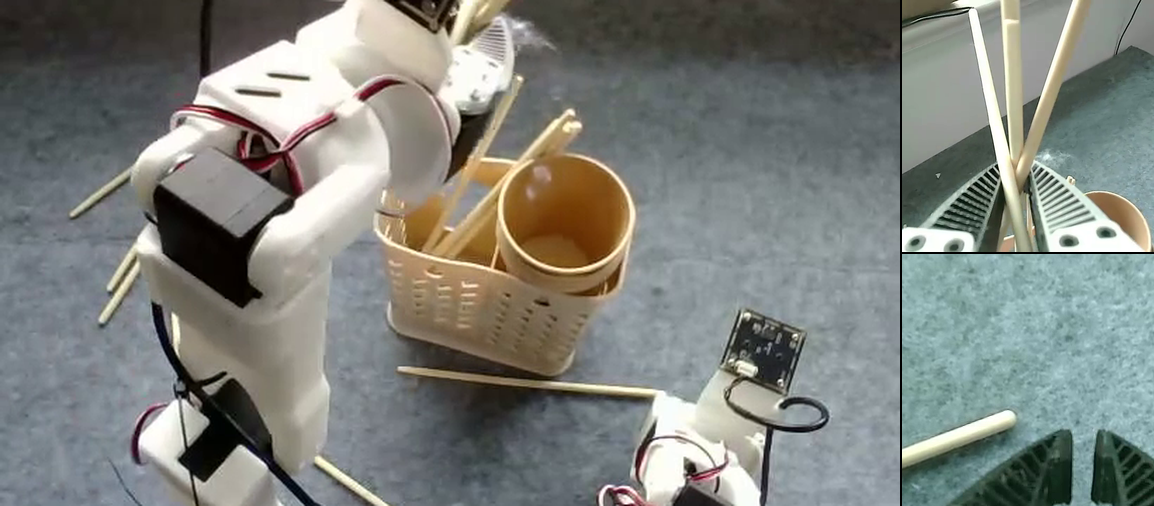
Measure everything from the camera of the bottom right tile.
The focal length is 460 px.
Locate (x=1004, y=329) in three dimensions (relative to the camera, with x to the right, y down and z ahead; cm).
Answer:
(-1.1, -2.5, 22.7)

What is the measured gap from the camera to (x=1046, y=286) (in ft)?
0.744

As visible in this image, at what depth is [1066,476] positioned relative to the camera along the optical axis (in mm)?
122

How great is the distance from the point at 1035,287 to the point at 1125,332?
0.050 meters

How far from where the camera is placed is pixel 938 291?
23.2 cm

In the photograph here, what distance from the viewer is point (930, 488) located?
22.3 cm

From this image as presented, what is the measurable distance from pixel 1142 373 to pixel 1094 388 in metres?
0.024

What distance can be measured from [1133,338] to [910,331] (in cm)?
10.8

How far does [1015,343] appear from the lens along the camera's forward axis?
22.6 cm

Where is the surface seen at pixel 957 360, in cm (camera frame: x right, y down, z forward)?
(-3.4, -0.9, 22.8)

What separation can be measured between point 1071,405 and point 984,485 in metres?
0.121

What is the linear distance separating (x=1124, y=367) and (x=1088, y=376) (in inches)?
0.70

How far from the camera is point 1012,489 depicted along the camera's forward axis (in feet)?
0.345

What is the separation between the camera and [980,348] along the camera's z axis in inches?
8.94

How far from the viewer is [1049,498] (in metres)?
0.114

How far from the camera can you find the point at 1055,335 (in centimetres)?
22.4

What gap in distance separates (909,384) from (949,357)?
0.073 feet

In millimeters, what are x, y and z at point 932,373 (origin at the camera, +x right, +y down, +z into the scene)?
(-45, -3, 229)
